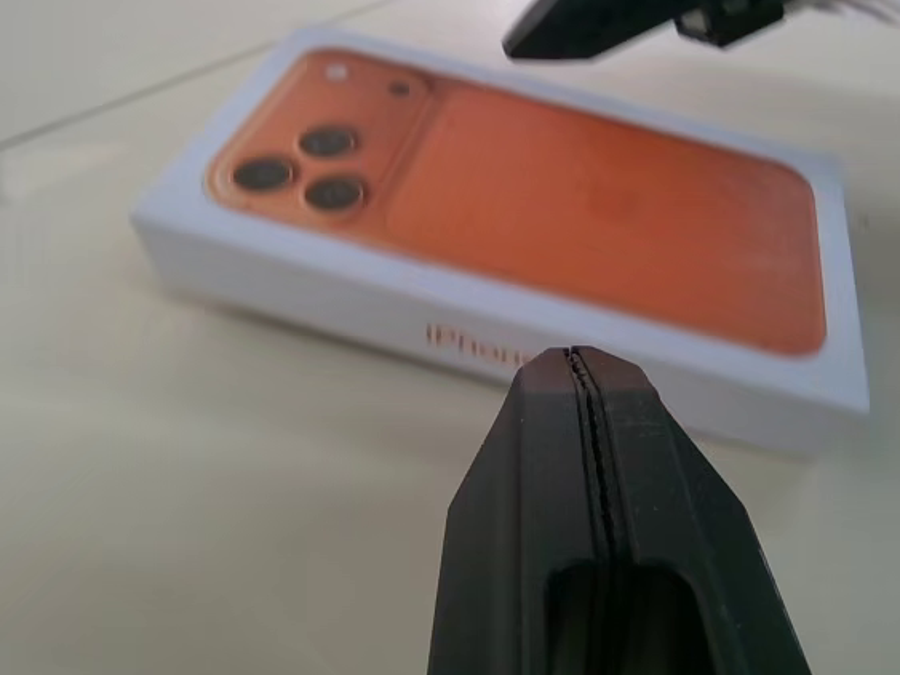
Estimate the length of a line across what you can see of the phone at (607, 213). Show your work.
True span ≈ 16.2 cm
Opposite edges: (247, 118), (819, 269)
Apparent span = √((819 − 247)² + (269 − 118)²) = 592 px
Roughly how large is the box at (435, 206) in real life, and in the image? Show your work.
True span ≈ 17.9 cm
Opposite edges: (195, 140), (858, 322)
Apparent span = √((858 − 195)² + (322 − 140)²) = 688 px
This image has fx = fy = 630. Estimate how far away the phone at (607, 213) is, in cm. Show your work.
Distance from the camera = focal length × true span / apparent span = 630 × 16.2 / 592 = 17.2 cm
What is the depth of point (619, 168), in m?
0.182
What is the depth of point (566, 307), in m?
0.146
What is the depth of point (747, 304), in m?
0.156
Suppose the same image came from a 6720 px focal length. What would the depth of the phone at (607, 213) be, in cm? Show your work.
Distance from the camera = focal length × true span / apparent span = 6720 × 16.2 / 592 = 183.9 cm
